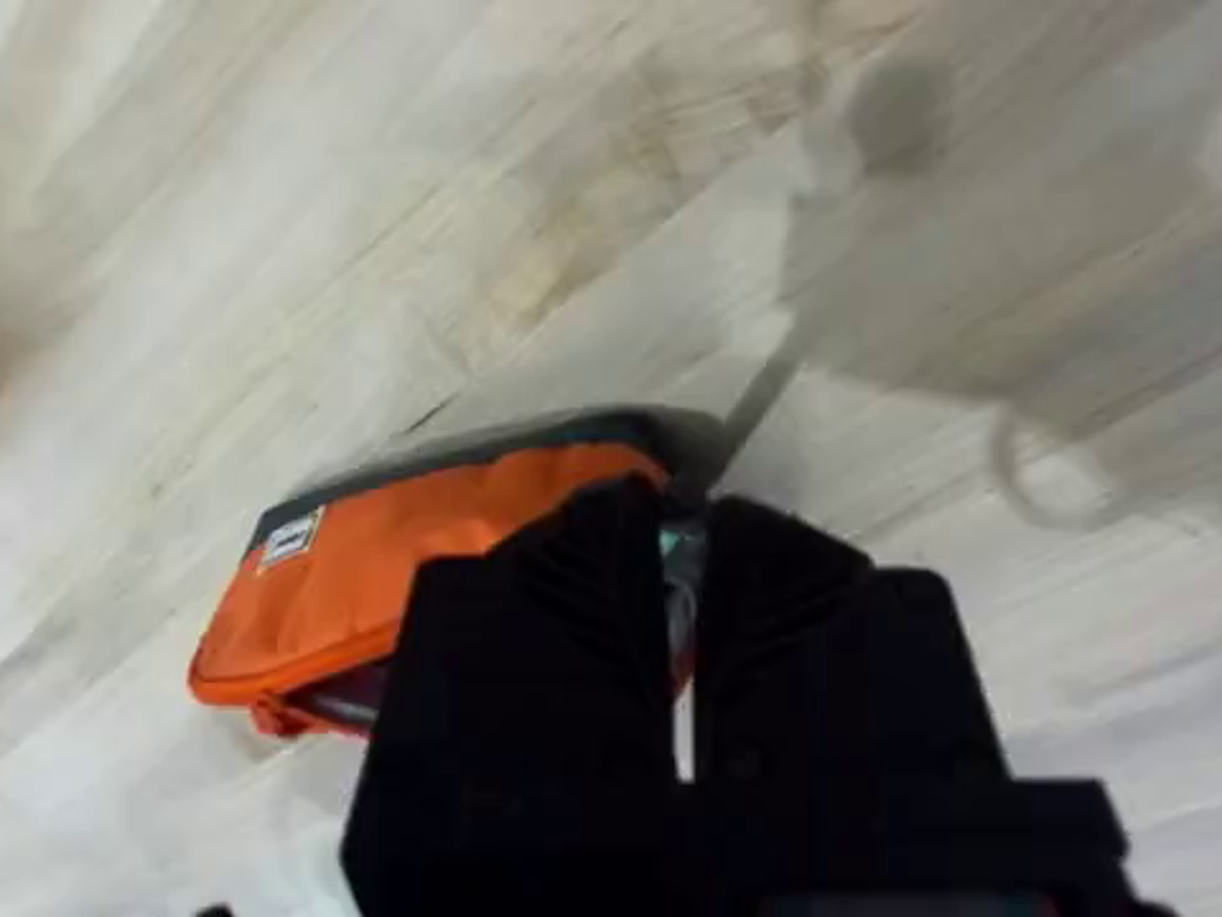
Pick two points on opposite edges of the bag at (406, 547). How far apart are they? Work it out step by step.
Real size ≈ 16.1 cm
Edge pixels: (219, 704), (549, 427)
Size in the image = sqrt((549 - 219)^2 + (704 - 427)^2) = 431 px
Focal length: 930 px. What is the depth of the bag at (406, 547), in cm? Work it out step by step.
Depth = focal length * real size / size in the image = 930 * 16.1 / 431 = 34.7 cm
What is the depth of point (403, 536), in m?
0.331
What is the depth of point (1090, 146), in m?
0.267
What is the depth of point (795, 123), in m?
0.292
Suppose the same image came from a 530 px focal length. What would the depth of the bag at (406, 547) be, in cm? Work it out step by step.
Depth = focal length * real size / size in the image = 530 * 16.1 / 431 = 19.8 cm
